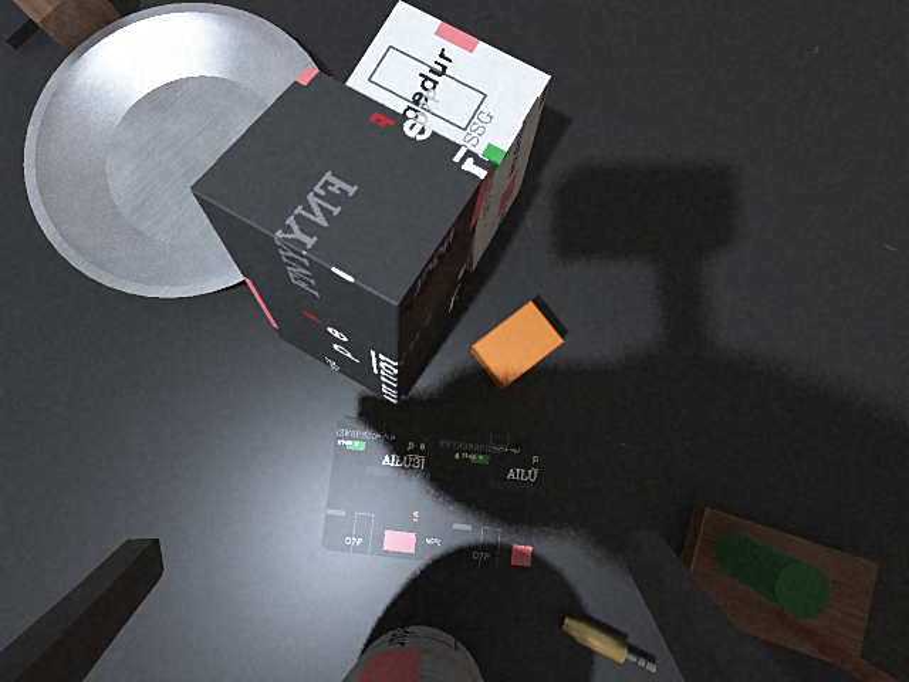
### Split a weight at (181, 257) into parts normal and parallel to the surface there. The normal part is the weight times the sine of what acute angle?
roughly 64 deg

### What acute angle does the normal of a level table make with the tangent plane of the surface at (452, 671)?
roughly 7 deg

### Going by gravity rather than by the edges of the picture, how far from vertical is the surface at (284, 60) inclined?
roughly 56 deg

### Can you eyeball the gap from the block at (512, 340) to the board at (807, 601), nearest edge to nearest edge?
roughly 9 cm

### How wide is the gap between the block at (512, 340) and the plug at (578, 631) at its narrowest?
roughly 9 cm

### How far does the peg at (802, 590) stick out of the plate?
roughly 4 cm

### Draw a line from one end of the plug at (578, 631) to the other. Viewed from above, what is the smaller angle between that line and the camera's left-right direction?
roughly 25 deg

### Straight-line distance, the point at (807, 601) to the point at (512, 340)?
roughly 13 cm

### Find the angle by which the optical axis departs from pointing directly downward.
roughly 8 deg

